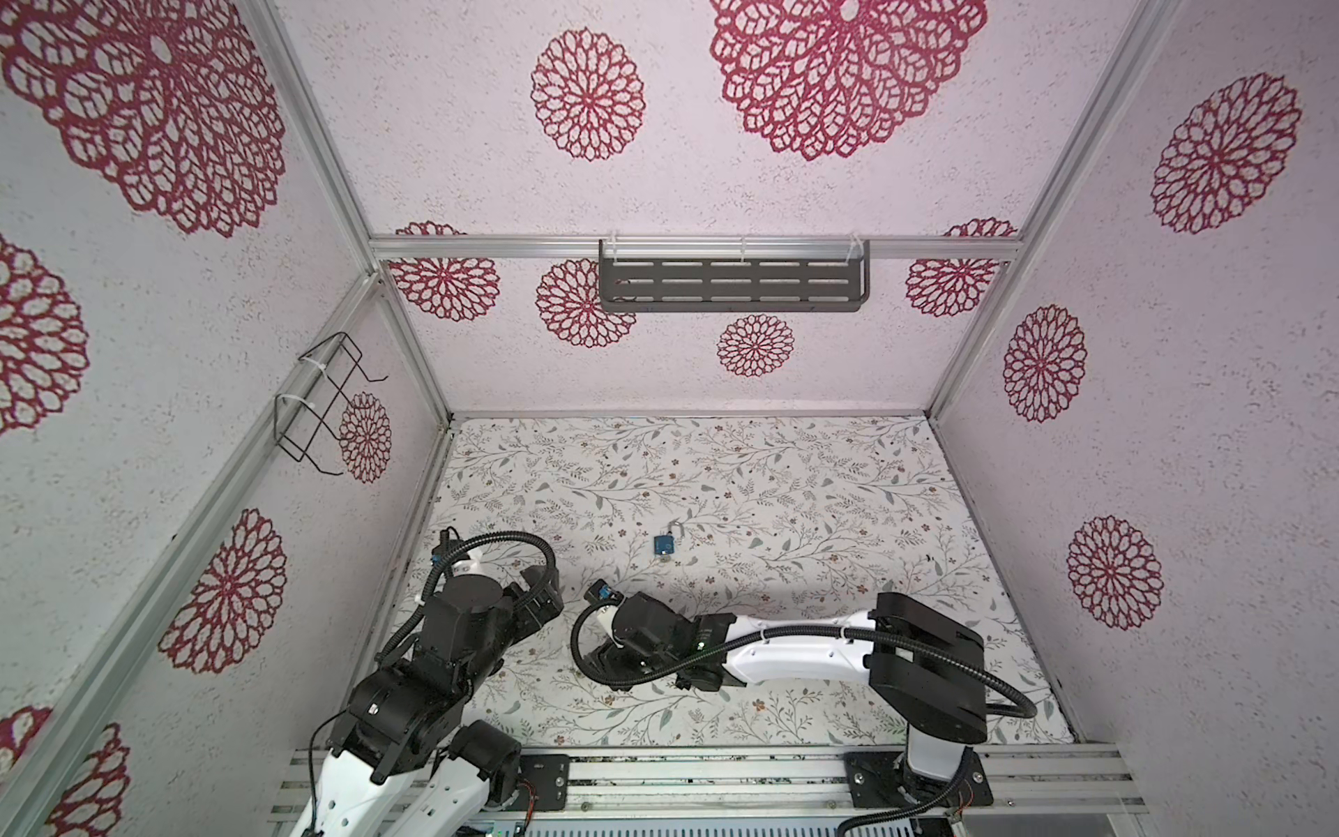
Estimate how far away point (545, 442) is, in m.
1.187
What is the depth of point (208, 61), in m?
0.635
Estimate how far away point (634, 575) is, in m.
0.969
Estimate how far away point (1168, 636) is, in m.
0.705
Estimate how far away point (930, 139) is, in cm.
83.0
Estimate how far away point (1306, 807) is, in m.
0.555
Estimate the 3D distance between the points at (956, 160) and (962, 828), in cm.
101.7
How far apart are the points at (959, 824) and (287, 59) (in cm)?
142.1
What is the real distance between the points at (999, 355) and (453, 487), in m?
1.165
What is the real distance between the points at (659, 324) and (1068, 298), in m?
0.731
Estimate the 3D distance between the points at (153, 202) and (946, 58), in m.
1.024
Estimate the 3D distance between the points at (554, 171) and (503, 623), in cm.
71.9
